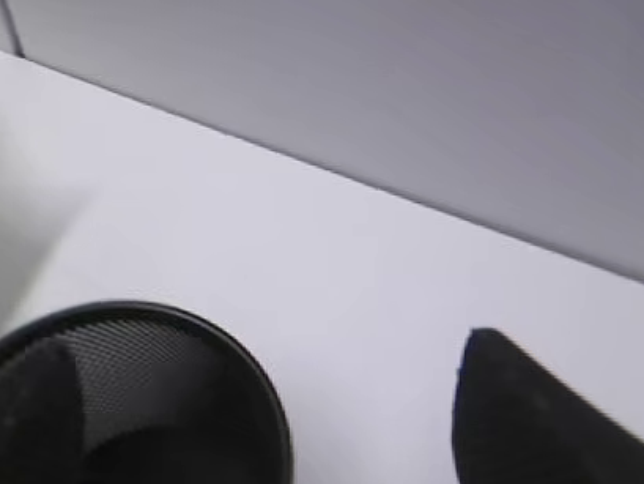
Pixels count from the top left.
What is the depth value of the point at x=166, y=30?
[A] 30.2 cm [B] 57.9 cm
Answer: [A] 30.2 cm
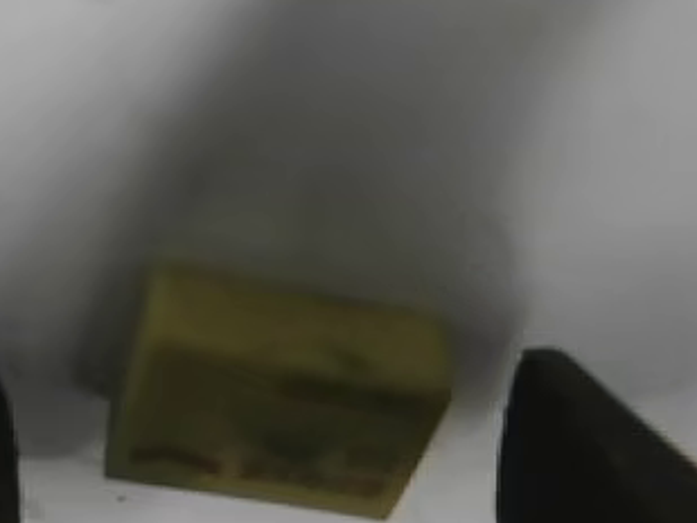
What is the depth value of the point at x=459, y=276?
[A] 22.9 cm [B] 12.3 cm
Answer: [B] 12.3 cm
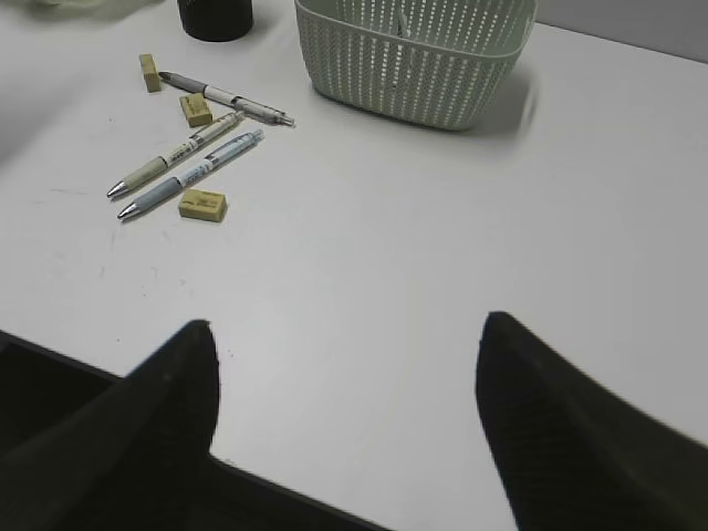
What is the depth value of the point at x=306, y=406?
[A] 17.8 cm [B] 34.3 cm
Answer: [B] 34.3 cm
